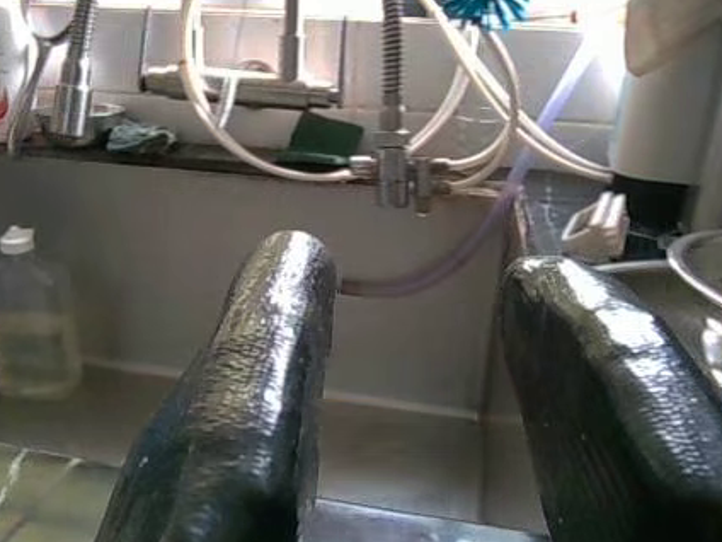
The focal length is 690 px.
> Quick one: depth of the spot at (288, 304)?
75 mm
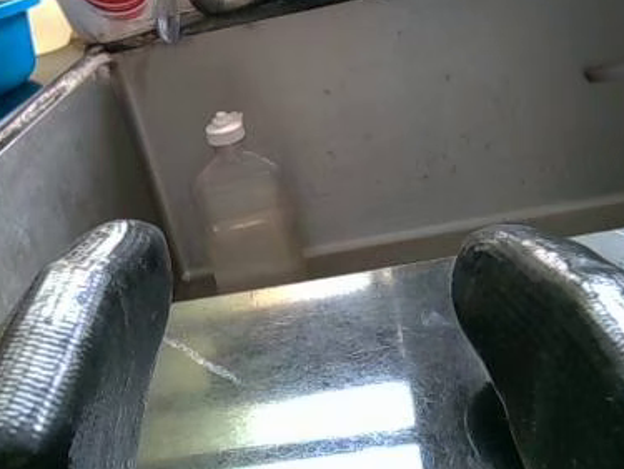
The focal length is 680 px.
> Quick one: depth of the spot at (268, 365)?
123 mm
